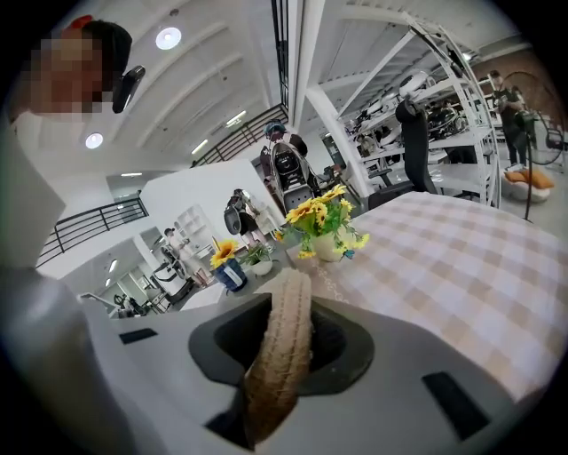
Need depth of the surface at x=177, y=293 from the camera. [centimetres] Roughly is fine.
About 276 cm from the camera.
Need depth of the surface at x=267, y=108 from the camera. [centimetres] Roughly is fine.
About 587 cm from the camera.
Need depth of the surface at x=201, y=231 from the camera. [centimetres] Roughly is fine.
About 349 cm from the camera.
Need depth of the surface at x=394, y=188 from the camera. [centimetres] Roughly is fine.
About 69 cm from the camera.
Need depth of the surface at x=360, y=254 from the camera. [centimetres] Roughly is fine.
About 29 cm from the camera.
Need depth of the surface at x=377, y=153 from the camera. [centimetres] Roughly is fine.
About 155 cm from the camera.
